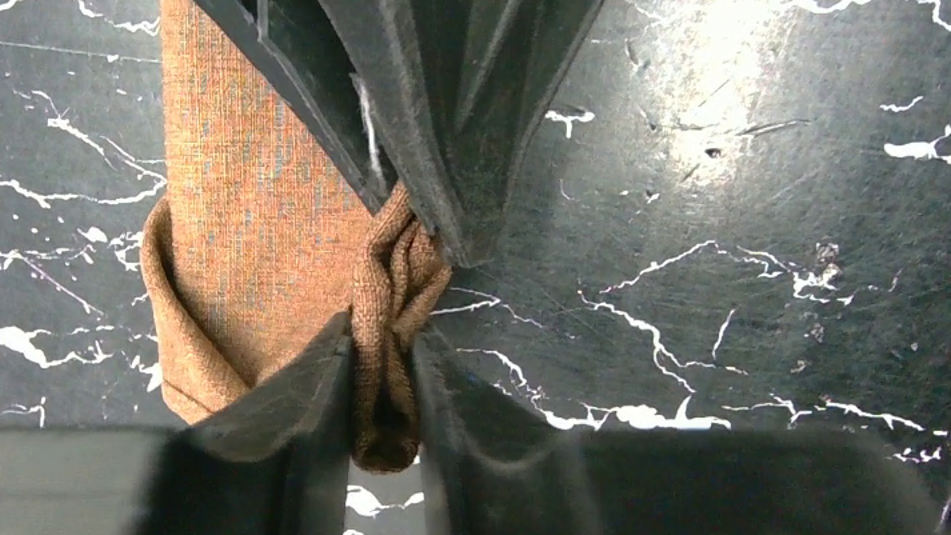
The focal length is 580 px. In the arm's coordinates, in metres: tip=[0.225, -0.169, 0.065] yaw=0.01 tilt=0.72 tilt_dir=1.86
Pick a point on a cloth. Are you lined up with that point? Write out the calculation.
Cloth: at (262, 231)
Spot straight below the gripper: (381, 326)
Error right in the picture ≈ -0.051 m
Error up in the picture ≈ 0.018 m
Picture right, in the arm's axes = (cos(yaw), sin(yaw)) = (cos(0.01), sin(0.01)) = (1.000, 0.010)
Picture up, in the arm's axes = (-sin(yaw), cos(yaw)) = (-0.010, 1.000)
Move = error right * picture right + error up * picture up = -0.051 * (1.000, 0.010) + 0.018 * (-0.010, 1.000) = (-0.051, 0.017) m
New position = tip + move = (0.225, -0.169) + (-0.051, 0.017) = (0.174, -0.152) m
Length of the move = sqrt((-0.051)^2 + 0.017^2) = 0.054 m
Lined up (within 0.02 m)? 0.054 >= 0.02, so no
